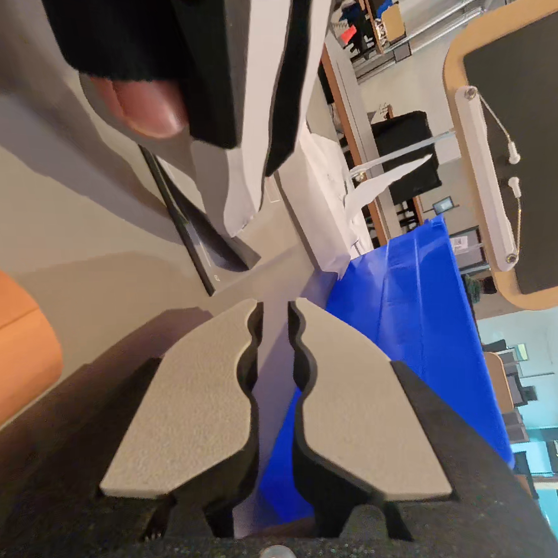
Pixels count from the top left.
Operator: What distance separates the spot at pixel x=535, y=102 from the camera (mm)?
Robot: 424
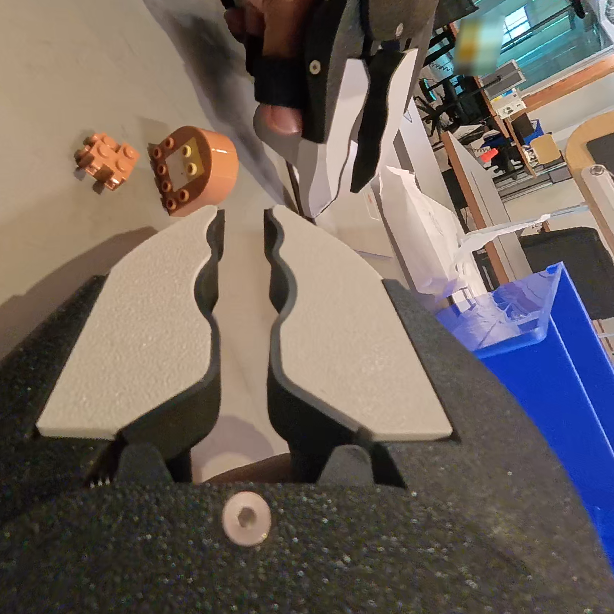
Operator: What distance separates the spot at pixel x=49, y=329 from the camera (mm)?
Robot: 75
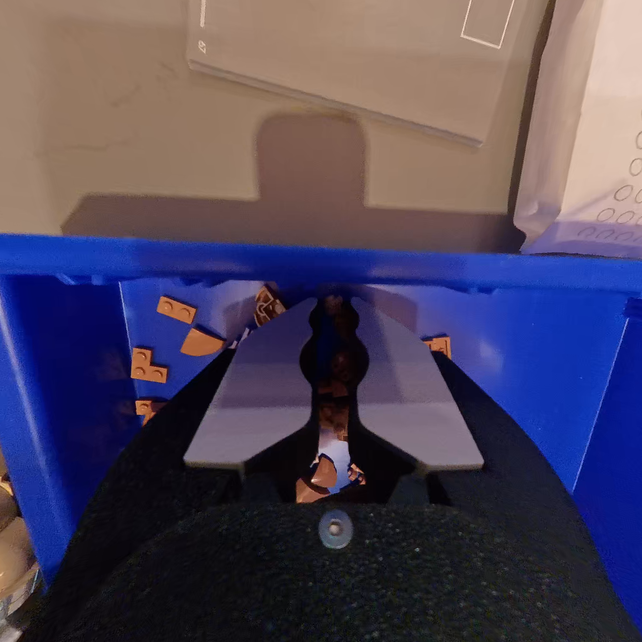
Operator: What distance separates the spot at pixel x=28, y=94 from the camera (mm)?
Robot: 122
